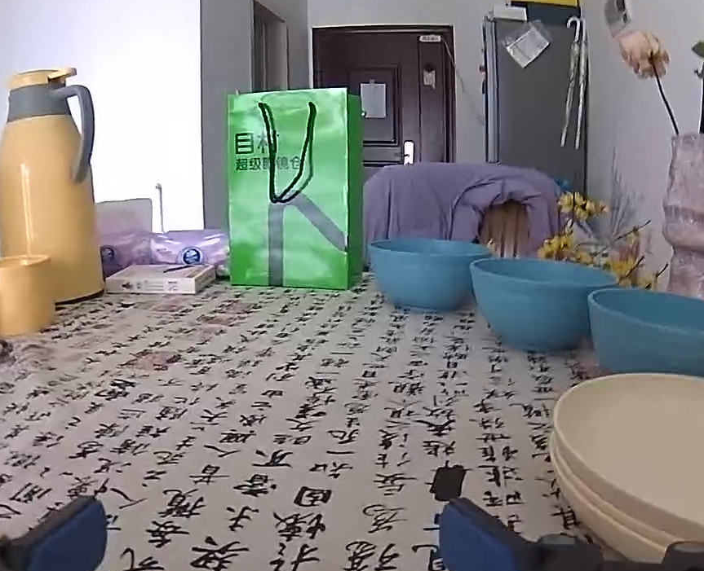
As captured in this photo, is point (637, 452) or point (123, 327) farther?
point (123, 327)

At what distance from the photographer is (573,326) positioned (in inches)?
20.85

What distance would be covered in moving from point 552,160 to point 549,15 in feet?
2.81

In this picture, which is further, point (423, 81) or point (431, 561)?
point (423, 81)

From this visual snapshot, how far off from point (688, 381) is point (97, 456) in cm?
38.0

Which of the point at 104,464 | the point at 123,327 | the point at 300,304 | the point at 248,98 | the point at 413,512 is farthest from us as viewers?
the point at 248,98

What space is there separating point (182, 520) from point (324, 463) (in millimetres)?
95

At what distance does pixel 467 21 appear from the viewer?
4795 millimetres

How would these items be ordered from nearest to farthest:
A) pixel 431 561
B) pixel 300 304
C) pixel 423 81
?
1. pixel 431 561
2. pixel 300 304
3. pixel 423 81

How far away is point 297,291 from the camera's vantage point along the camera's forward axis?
2.656ft

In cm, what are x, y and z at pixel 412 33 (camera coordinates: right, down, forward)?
(56.3, -218.6, 493.2)

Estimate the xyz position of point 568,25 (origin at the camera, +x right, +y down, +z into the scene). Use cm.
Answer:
(124.4, -148.2, 305.1)

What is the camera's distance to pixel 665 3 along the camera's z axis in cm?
170.2

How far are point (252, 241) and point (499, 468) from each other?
583 millimetres

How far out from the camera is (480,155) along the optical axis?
4985 mm

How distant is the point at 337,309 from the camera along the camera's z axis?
2.329 ft

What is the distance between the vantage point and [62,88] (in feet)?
2.32

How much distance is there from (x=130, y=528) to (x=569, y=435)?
23.2 cm

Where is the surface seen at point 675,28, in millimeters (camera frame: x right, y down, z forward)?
(1066, -859, 1652)

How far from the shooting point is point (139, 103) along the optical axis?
3054 millimetres

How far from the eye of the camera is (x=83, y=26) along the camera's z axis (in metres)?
3.01

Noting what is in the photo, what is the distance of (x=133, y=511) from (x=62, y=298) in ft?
1.76

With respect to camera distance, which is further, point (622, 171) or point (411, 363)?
point (622, 171)
